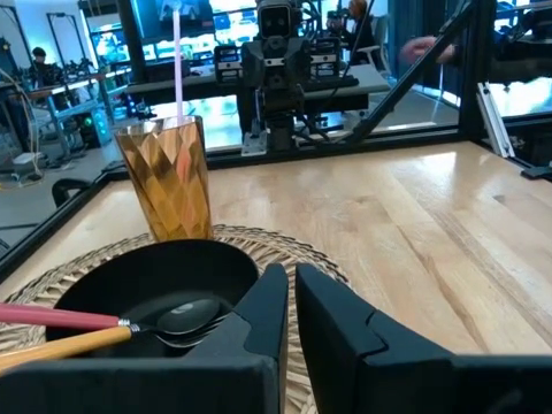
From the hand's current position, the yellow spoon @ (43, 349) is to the left.
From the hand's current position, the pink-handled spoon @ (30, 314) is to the left.
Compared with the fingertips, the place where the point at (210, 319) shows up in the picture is lower.
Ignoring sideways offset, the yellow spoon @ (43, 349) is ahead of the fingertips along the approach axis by 0.10 m.
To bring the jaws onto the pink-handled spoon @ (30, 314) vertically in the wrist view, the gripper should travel 0.10 m down.
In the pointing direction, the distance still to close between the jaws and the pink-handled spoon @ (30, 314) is 0.12 m.
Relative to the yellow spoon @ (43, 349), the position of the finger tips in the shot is higher.
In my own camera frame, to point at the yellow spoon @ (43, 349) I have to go down.
